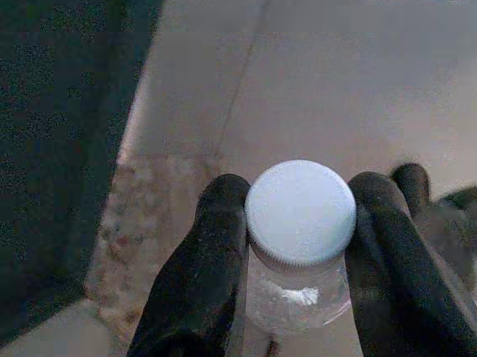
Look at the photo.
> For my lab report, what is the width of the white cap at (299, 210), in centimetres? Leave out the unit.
2.7
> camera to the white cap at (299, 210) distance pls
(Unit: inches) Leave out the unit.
3.3
